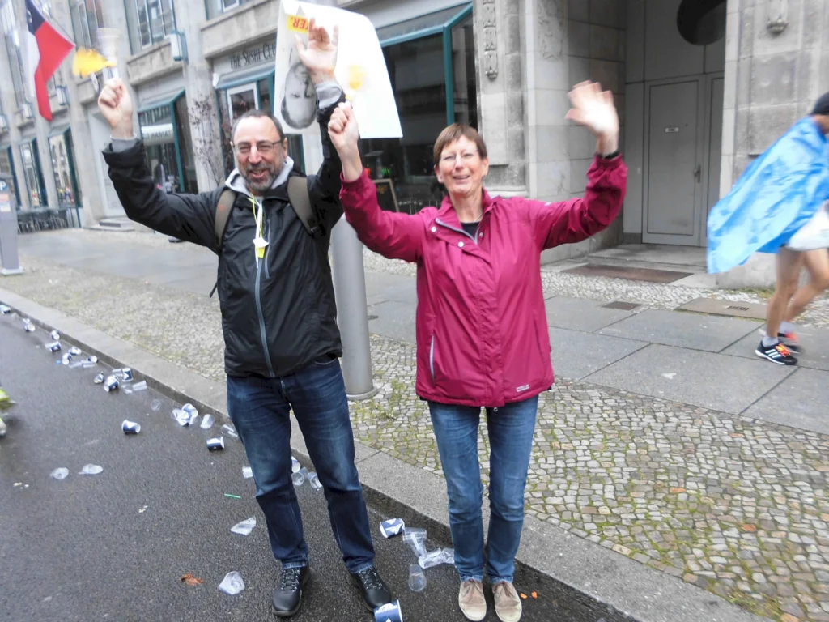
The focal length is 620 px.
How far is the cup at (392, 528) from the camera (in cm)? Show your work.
Opposite edges: (379, 528), (404, 528)
True span: about 11.1 cm
Span in pixels = 404 - 379 = 25 px
Distance from the camera = focal length * true span / span in pixels = 620 * 11.1 / 25 = 275.3 cm
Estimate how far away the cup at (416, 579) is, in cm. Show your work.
Opposite edges: (417, 565), (417, 592)
True span: about 10.4 cm
Span in pixels = 592 - 565 = 27 px
Distance from the camera = focal length * true span / span in pixels = 620 * 10.4 / 27 = 238.8 cm
